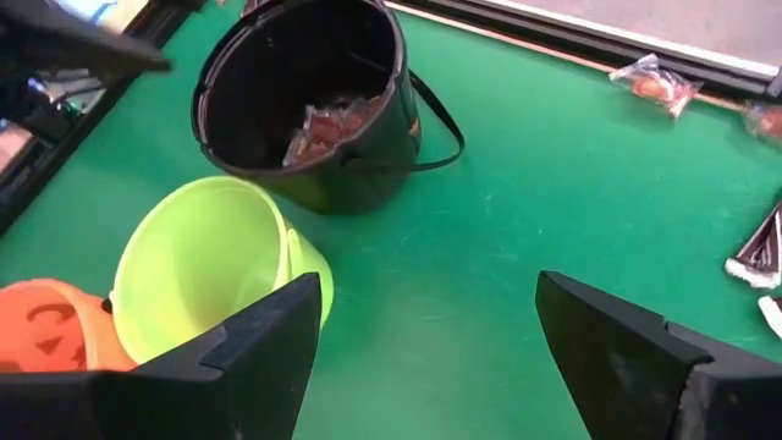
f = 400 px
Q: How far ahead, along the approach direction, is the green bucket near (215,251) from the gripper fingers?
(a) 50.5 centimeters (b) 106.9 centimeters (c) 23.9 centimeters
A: c
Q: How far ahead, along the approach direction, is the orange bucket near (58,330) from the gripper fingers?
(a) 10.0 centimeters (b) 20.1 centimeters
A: b
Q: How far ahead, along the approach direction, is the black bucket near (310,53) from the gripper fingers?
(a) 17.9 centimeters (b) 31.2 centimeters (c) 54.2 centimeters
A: b
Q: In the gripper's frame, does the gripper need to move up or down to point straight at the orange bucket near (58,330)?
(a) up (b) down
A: b
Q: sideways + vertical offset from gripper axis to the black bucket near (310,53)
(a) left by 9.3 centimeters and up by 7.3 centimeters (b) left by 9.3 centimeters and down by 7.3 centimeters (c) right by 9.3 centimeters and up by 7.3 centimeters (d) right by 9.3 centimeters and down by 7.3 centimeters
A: a
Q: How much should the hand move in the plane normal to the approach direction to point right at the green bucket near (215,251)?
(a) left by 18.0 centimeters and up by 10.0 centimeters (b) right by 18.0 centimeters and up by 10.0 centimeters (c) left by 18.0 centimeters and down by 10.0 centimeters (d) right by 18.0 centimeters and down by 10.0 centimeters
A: c
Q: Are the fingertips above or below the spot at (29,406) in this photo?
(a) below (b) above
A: b
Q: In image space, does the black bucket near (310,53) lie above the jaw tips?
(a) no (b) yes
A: b
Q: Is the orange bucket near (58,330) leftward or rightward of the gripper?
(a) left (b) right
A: a
